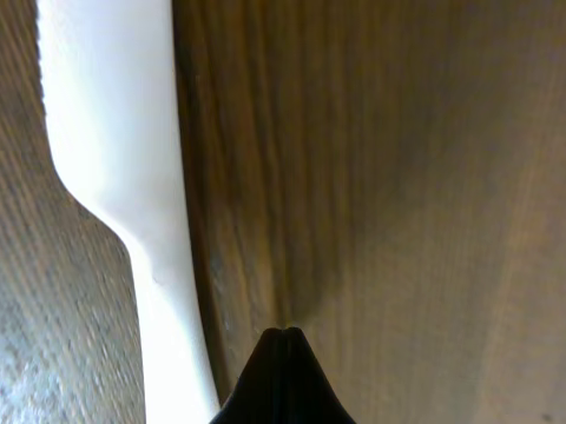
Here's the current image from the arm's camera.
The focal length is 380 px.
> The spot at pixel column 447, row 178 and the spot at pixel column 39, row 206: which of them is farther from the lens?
spot at pixel column 447, row 178
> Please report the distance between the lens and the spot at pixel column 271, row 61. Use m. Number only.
0.079
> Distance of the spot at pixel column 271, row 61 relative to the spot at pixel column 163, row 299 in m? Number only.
0.058
